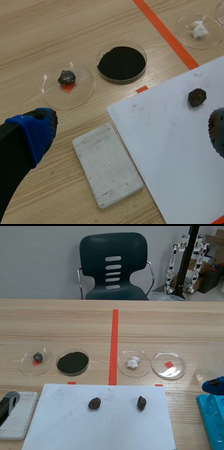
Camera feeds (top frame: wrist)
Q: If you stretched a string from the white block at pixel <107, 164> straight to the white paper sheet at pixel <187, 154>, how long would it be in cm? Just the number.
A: 11.3
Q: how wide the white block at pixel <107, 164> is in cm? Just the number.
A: 6.2
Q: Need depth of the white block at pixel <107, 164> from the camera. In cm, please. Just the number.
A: 25.0
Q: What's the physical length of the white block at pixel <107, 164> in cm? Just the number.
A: 10.1
